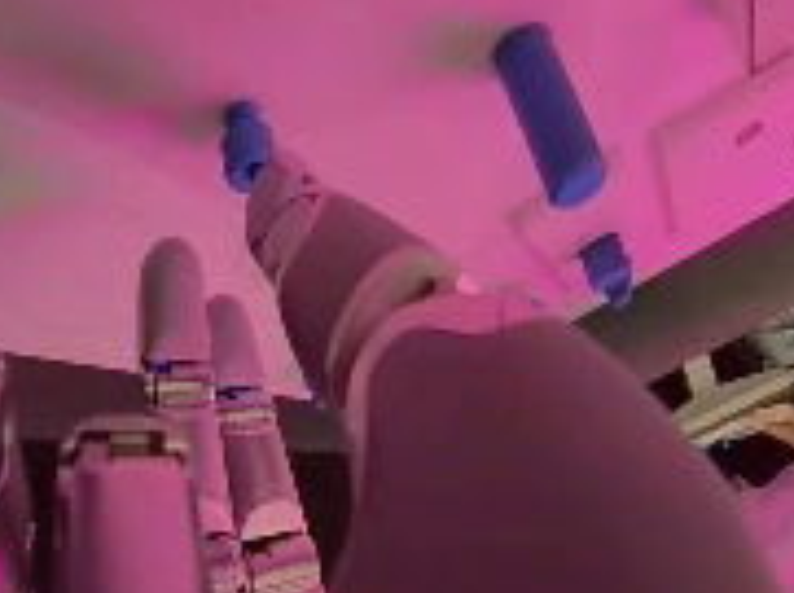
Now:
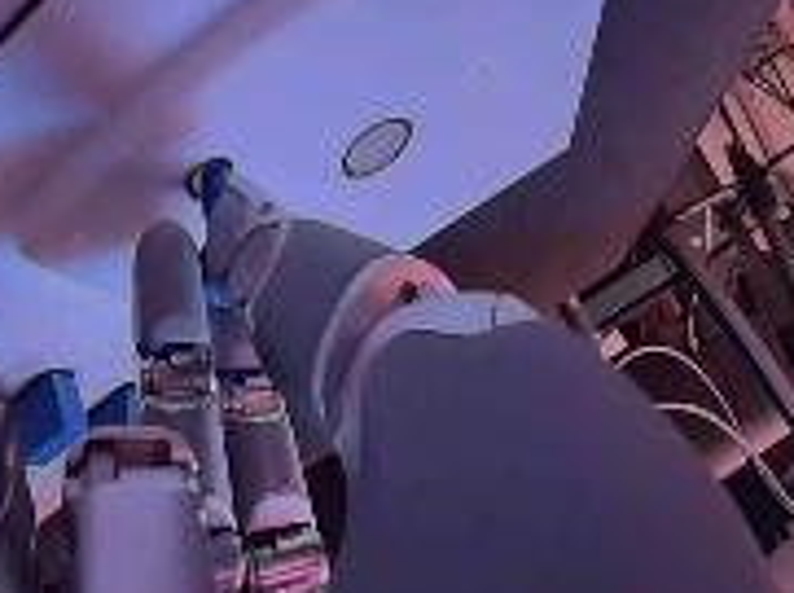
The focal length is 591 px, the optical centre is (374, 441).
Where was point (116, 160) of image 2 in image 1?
[719, 116]
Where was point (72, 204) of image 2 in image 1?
[688, 134]
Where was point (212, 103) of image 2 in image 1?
[768, 98]
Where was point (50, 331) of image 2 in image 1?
[624, 209]
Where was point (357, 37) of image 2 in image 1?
out of view
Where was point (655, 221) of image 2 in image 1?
out of view
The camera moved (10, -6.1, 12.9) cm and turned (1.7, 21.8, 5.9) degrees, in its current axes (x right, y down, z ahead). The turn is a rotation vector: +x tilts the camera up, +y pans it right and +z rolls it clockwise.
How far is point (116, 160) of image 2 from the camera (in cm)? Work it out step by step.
In image 1: (719, 116)
Lens distortion: too large to triangulate
Depth by eye ≈ 11.6 cm
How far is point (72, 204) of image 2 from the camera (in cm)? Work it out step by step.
In image 1: (688, 134)
Lens distortion: too large to triangulate
Depth by eye ≈ 12.0 cm
